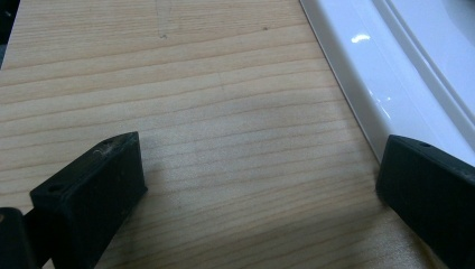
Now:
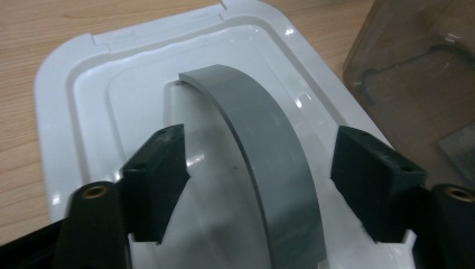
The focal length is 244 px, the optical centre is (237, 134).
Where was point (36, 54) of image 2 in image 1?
out of view
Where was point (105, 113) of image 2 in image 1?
[357, 10]
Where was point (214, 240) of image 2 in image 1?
out of view
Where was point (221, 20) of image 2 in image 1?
out of view
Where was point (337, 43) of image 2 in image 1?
out of view
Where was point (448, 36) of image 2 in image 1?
out of view
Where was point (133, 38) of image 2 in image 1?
out of view
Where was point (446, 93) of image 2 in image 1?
out of view
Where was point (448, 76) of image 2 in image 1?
out of view
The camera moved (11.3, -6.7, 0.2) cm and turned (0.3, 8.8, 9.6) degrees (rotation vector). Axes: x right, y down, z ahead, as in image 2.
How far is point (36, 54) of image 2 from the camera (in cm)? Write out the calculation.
Same point in image 1: out of view, so can't triangulate
Estimated depth ≈ 16.1 cm
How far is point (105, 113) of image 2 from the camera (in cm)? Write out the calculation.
Same point in image 1: (357, 10)
Lens distortion: small
With the camera's turn undone = (357, 10) rotated by (-0.3, -8.8, -9.6) degrees = (293, 4)
Disparity in x = 293 - 105 = 188 px
Pixels from centre = 293 - 237 = 56 px
Depth = (focal length * move right - pixels from centre * move ahead) / disparity = (244 * 11.3 - 56 * 0.2) / 188 = (2757.2 - 11.2) / 188 = 2746 / 188 = 14.6 cm
